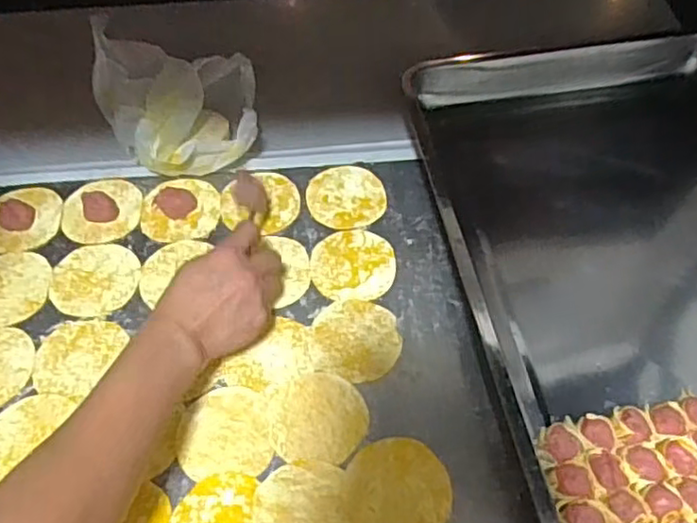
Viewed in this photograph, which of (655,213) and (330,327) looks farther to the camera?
(655,213)

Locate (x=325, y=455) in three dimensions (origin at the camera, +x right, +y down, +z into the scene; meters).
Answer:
(-0.019, 0.157, 0.524)

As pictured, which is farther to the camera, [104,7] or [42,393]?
[104,7]

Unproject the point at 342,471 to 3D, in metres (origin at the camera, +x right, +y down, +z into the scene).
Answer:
(-0.005, 0.168, 0.516)

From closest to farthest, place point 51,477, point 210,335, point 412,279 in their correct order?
point 51,477 → point 210,335 → point 412,279

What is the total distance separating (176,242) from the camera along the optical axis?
651 mm

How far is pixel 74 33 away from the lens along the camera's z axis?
69.6 centimetres

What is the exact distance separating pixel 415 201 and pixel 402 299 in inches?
4.81

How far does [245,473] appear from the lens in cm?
51.8

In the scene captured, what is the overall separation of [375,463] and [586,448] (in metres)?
0.163

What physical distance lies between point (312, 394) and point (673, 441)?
289 millimetres

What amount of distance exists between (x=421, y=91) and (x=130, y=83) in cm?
33.1

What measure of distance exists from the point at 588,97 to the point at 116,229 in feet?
1.815

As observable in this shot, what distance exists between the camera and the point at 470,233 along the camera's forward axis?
651 mm

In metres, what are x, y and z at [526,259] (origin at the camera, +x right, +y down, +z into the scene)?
(0.177, -0.002, 0.640)

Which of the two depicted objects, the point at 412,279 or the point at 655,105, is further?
the point at 655,105

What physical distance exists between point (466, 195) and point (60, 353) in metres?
0.420

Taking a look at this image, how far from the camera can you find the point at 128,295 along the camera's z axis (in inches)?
24.44

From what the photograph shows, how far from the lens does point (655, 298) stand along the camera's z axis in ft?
3.302

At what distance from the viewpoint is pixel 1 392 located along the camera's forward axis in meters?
0.562

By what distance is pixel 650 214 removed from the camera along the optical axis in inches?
28.83

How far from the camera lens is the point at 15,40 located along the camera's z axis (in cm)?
70.0

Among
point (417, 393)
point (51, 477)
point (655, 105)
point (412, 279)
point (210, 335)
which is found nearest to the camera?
point (51, 477)
